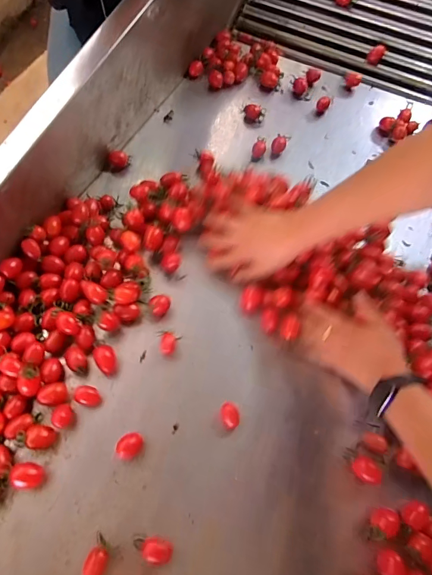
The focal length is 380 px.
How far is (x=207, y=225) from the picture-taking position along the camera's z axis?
0.612 m

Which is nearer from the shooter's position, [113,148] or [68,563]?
[68,563]

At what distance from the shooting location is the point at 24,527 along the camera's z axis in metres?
0.437

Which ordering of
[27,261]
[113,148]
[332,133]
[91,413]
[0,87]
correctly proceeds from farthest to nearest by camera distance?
[0,87] → [332,133] → [113,148] → [27,261] → [91,413]

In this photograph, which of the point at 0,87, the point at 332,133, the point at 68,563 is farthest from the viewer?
the point at 0,87

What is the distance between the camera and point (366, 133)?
761 millimetres

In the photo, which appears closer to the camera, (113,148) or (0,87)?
(113,148)

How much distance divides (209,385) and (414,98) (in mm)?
723

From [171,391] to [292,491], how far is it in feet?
0.633

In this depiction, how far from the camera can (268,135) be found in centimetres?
74.1

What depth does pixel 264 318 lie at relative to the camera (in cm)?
56.7

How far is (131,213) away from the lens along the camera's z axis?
0.583 m

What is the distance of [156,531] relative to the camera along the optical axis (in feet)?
1.477

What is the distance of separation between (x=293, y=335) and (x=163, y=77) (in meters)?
0.534

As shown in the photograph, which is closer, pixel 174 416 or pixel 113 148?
pixel 174 416

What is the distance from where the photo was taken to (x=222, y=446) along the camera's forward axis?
50.2cm

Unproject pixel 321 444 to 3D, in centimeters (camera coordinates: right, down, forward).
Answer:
(13.2, 20.1, 51.1)

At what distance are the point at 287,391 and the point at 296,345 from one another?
64 millimetres

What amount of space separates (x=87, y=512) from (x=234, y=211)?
446 mm

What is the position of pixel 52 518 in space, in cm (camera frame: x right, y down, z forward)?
(-19.3, 27.2, 44.3)

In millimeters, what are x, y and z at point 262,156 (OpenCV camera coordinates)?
(82, -244, 717)

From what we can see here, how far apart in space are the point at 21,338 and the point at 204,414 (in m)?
0.270

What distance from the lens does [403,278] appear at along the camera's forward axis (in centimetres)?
61.2
